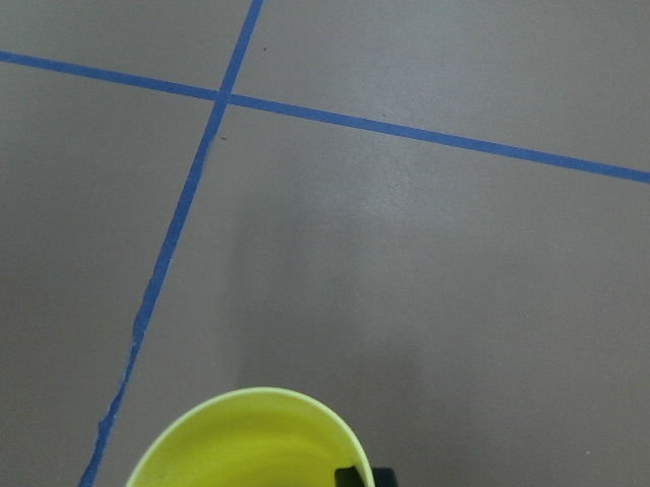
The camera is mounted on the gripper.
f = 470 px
**Question:** is the camera less than 0.57 meters away from pixel (x=527, y=76)
Write 1 for yes and 0 for no.
**Answer:** 1

**Question:** need distance pixel (x=527, y=76) to pixel (x=11, y=315)
[metres]
**Answer:** 0.445 meters.

**Question:** depth check: pixel (x=533, y=80) vs pixel (x=222, y=274), which is farther
**Answer:** Pixel (x=533, y=80).

**Question:** What is the depth value of pixel (x=371, y=422), in metres?
**Answer:** 0.303 meters.

**Question:** Tell me the distance between the camera and pixel (x=283, y=338). [metres]
**Answer:** 0.320 meters.

**Question:** depth of pixel (x=11, y=315)
[metres]
**Answer:** 0.318 meters.

**Question:** Give me the range from the camera to pixel (x=46, y=195). [metres]
**Answer:** 0.350 meters.

**Question:** Let me check the distance from pixel (x=533, y=80) to pixel (x=283, y=338). [metres]
**Answer:** 0.307 meters.

